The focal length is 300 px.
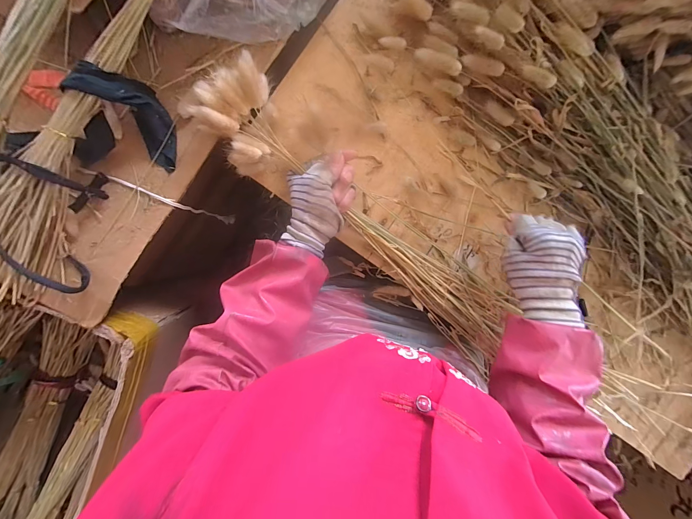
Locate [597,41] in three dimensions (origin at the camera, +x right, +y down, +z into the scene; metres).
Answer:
(0.284, -0.246, 0.336)

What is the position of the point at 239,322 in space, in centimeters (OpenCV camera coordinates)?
(-11.1, 6.6, 31.2)

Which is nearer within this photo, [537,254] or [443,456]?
[443,456]

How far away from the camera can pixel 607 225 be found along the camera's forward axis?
421 millimetres

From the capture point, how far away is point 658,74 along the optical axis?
387 mm

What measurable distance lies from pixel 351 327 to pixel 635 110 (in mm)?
426

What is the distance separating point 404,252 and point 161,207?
30.5 cm

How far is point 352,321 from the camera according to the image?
1.350 ft

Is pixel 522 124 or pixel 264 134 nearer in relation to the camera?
pixel 264 134

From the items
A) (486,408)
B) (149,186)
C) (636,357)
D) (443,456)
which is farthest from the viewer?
(636,357)

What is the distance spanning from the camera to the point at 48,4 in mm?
229

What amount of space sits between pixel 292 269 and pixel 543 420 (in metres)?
0.299

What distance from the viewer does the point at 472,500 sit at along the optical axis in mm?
181

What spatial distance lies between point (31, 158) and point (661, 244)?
0.726 meters

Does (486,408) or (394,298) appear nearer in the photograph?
(486,408)

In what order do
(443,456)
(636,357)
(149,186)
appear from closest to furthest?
(443,456) → (149,186) → (636,357)

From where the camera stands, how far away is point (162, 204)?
0.354 metres

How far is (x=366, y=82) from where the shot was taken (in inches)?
15.71

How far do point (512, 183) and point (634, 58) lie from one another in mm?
181

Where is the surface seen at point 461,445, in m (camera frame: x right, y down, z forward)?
(0.082, 0.131, 0.210)

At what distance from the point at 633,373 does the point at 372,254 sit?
456 millimetres

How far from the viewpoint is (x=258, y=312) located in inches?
12.92

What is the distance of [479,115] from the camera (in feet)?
1.348
